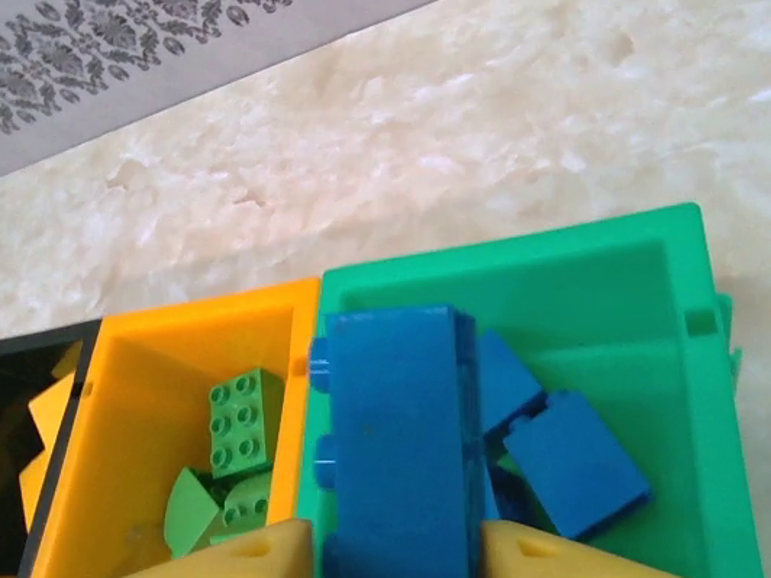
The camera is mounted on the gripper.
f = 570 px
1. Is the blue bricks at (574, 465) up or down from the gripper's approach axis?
down
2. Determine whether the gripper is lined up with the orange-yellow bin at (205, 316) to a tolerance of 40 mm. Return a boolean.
false
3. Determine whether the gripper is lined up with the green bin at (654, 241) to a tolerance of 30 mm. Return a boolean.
false
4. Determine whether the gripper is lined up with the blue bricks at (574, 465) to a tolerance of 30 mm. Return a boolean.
false
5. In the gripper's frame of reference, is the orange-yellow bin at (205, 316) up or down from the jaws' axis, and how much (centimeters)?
2.0 cm down
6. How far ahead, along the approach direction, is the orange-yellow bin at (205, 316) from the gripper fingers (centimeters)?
13.9 cm
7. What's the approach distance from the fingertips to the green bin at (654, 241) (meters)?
0.079 m
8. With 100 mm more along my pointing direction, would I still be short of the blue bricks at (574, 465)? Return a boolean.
false
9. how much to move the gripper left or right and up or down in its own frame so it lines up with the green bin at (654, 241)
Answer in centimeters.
7.0 cm right, then 2.8 cm up
